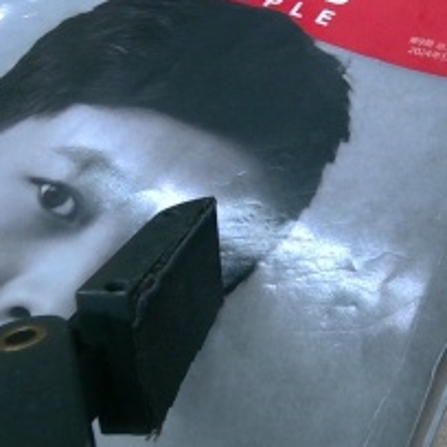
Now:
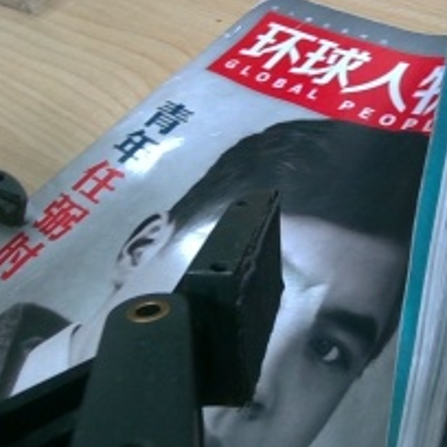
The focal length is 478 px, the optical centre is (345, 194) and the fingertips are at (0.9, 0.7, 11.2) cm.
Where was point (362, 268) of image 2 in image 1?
[205, 174]
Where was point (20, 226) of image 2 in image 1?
out of view
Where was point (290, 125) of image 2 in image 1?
[126, 1]
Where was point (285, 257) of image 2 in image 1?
[108, 160]
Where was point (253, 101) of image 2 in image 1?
out of view
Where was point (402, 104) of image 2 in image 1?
out of view
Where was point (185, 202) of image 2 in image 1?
out of view
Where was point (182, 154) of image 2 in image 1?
out of view
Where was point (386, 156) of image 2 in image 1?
[243, 38]
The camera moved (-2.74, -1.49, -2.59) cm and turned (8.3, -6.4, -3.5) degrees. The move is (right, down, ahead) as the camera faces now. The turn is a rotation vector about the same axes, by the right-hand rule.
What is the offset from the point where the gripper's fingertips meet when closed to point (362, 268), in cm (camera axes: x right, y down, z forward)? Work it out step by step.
Match in image 1: (205, 174)
Lens distortion: small
With the camera's turn undone = (205, 174) rotated by (-8.3, 6.4, 3.5) degrees = (260, 236)
Disparity in x = 260 - 362 = -102 px
Pixels from centre = 260 - 345 = -85 px
Depth = (focal length · move right - pixels from centre · move ahead) / disparity = (478 · (-2.74) - (-85) · (-2.59)) / (-102) = (-1309.72 - 220.15) / (-102) = -1529.87 / (-102) = 15.0 cm
Right of the camera = (x - centre x) · depth / focal length = (362 - 345) · 15.0 / 478 = 0.5 cm
Down from the camera = (y - centre y) · depth / focal length = (268 - 194) · 15.0 / 478 = 2.3 cm
From the fingertips = (right, down, depth) - fingertips = (0.5, 2.3, 15.0) - (0.9, 0.7, 11.2) = (-0.4, 1.6, 3.8) cm
Is that point where the fingertips would close? no
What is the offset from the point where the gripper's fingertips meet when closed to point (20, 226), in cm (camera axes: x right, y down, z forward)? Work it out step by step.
Match in image 1: out of view, so can't triangulate
Depth by eye ≈ 18.0 cm
Right of the camera ≈ -12.4 cm
Down from the camera ≈ 1.2 cm
From the fingertips = (right, down, depth) - fingertips = (-12.4, 1.2, 18.0) - (0.9, 0.7, 11.2) = (-13.3, 0.5, 6.8) cm
Is that point where the fingertips would close? no
